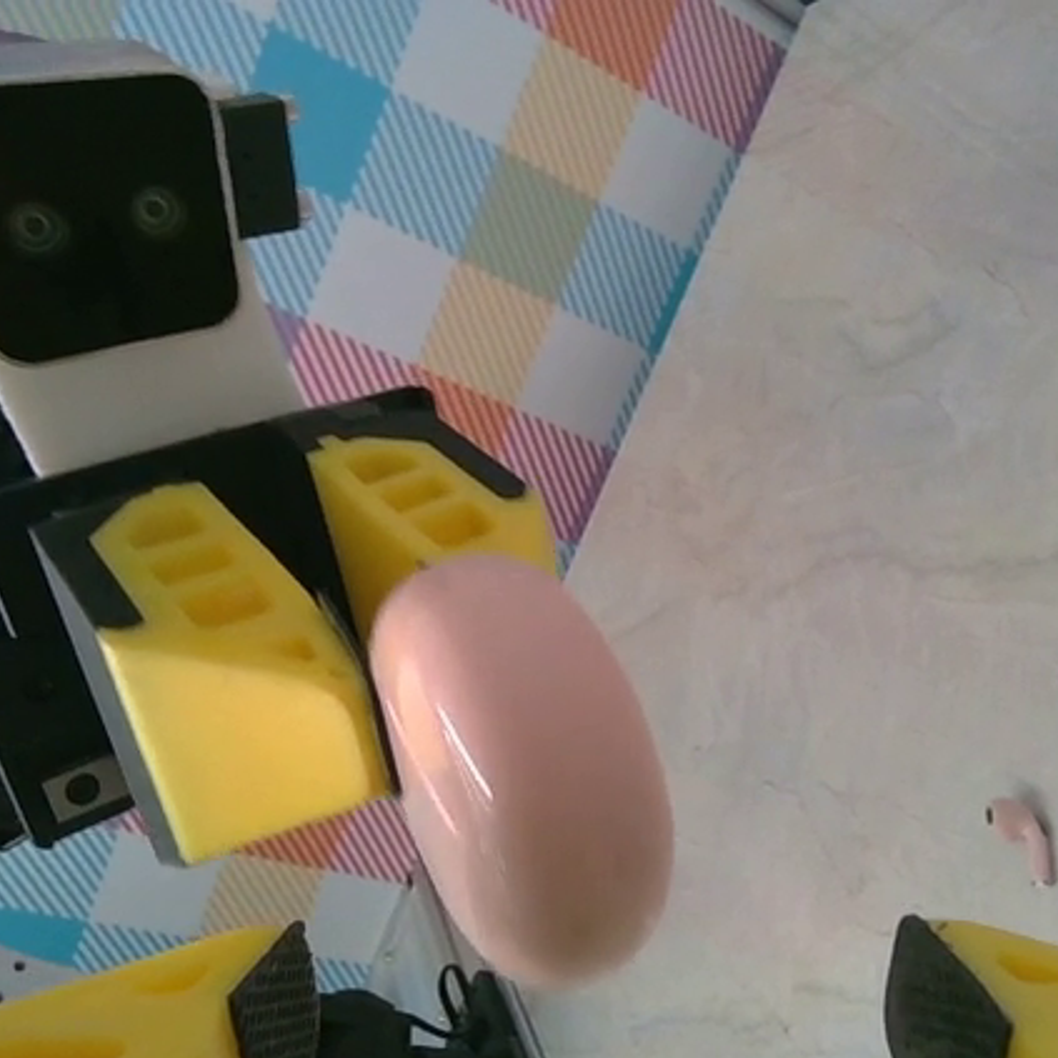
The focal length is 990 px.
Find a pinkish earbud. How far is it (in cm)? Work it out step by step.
Location: (1009, 814)
Edges: (996, 797), (1054, 872)
Span in pixels = √((1054 − 996)² + (872 − 797)²) = 95 px
Real span ≈ 3.2 cm
Depth = focal length × real span / span in pixels = 990 × 3.2 / 95 = 33.3 cm
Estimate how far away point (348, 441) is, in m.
0.17
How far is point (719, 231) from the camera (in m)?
0.73
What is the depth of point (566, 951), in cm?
10.2
